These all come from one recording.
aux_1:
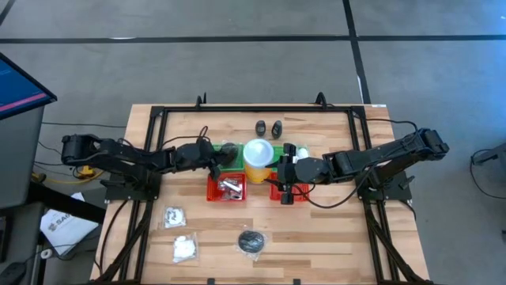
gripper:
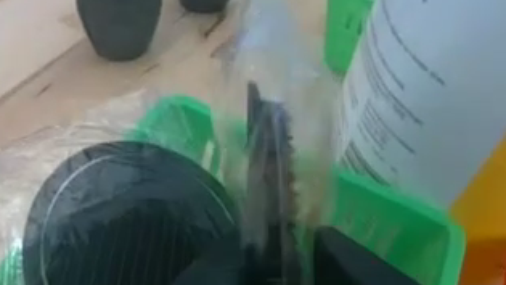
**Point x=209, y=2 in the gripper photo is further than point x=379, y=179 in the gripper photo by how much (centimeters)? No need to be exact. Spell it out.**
Fourteen centimetres

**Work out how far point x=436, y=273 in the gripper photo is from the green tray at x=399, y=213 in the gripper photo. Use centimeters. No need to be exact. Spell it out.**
Two centimetres

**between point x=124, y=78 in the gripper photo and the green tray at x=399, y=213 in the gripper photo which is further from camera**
Point x=124, y=78 in the gripper photo

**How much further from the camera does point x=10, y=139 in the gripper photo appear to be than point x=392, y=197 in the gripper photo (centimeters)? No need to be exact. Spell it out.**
Seven centimetres

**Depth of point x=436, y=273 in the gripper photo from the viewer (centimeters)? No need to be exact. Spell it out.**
Sixteen centimetres

